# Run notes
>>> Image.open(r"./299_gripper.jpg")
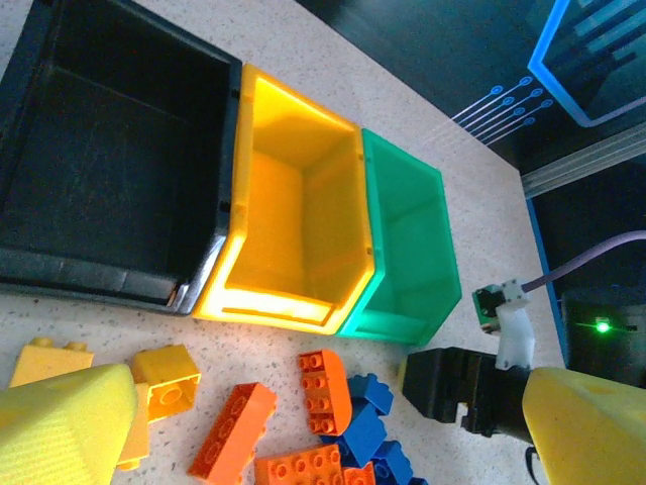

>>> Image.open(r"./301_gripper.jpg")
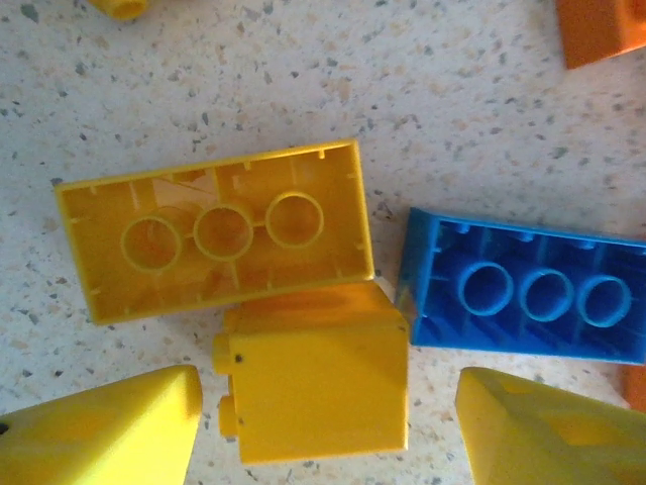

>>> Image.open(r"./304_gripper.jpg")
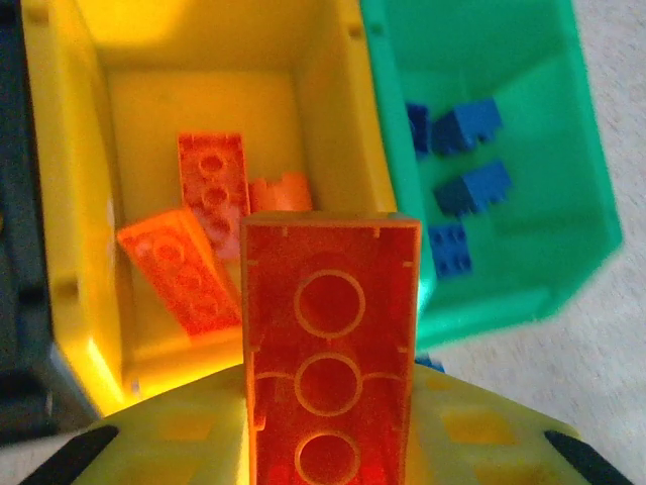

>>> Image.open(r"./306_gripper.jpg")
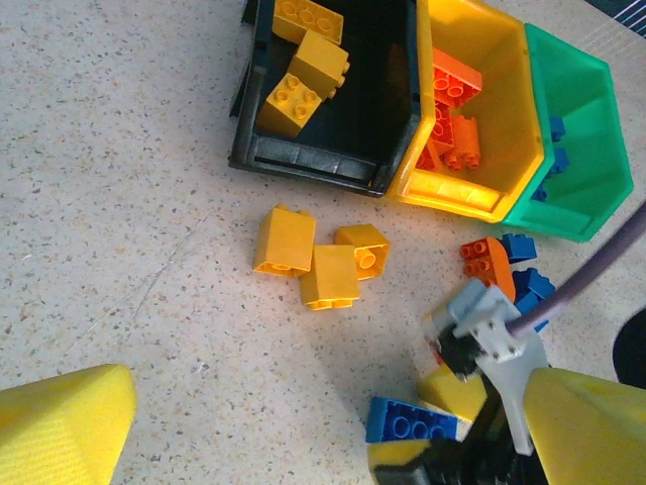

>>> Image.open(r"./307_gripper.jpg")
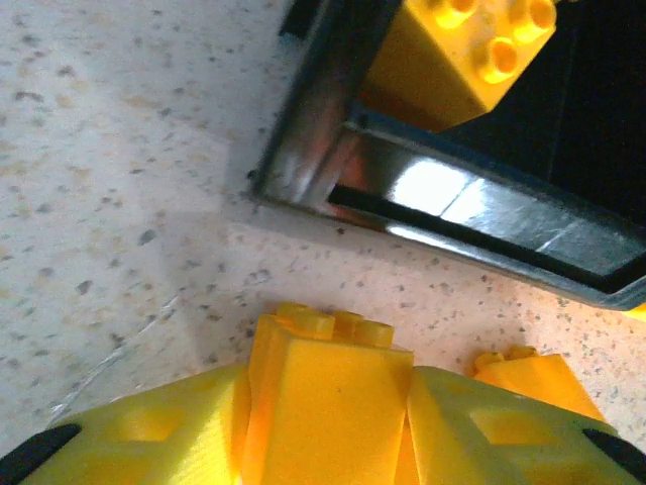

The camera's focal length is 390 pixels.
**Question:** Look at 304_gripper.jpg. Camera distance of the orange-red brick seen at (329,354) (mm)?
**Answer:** In camera coordinates, the orange-red brick seen at (329,354) has a depth of 76 mm.

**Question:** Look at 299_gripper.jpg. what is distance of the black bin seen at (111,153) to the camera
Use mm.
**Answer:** The camera sees the black bin seen at (111,153) at a depth of 280 mm.

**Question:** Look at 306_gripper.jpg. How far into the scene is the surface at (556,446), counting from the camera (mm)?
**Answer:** The picture puts the surface at (556,446) at a depth of 82 mm.

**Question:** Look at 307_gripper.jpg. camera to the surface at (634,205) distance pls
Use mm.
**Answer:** The surface at (634,205) has a depth from the camera of 113 mm.

